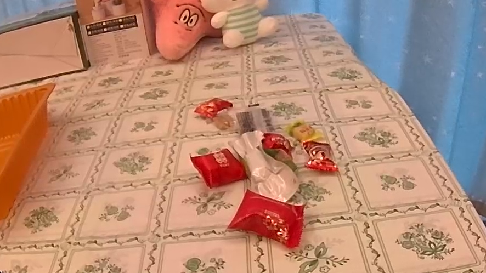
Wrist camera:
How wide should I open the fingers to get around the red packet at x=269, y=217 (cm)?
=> About 3.5 cm.
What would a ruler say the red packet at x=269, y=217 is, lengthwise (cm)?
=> About 6.2 cm.
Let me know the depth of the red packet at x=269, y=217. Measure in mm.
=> About 369 mm.
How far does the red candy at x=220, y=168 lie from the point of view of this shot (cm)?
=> About 43.5 cm.
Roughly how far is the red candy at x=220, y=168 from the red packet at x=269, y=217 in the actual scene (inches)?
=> About 3.8 in.
